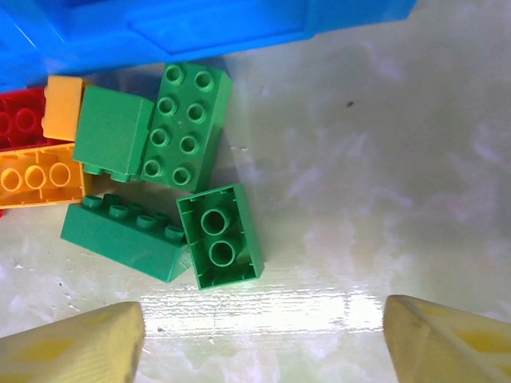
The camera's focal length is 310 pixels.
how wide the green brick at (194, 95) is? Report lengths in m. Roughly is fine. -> 0.03 m
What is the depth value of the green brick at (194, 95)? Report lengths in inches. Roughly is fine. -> It's about 6 in away.
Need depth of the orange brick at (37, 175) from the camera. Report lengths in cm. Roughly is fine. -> Close to 17 cm.
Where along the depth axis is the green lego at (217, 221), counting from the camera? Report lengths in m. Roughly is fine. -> The depth is 0.16 m.
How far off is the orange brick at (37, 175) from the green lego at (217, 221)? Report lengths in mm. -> The distance is about 107 mm.
